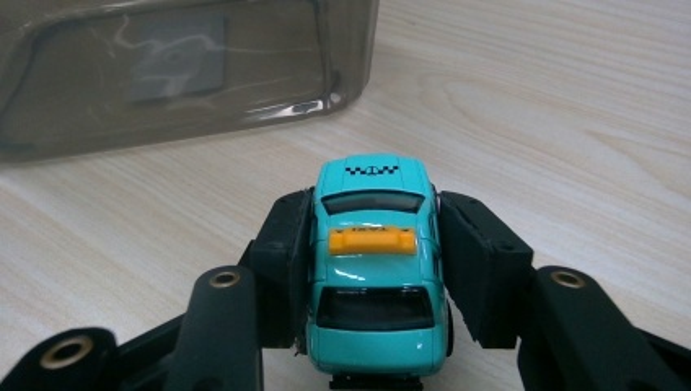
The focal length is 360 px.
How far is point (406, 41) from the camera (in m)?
0.202
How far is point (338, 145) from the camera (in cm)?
16.3
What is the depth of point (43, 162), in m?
0.164
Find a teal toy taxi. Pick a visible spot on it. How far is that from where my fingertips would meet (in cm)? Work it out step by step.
Where the fingertips would meet: at (372, 215), depth ~ 11.2 cm
Teal toy taxi: at (380, 329), depth ~ 7.7 cm
Ahead = object depth - fingertip depth = 7.7 - 11.2 = -3.5 cm
Right of the fingertips ~ -0.1 cm
Down from the fingertips ~ 2.3 cm
Straight-line distance = sqrt(ahead**2 + right**2 + down**2) = sqrt((-3.5)**2 + (-0.1)**2 + 2.3**2) = 4.2 cm
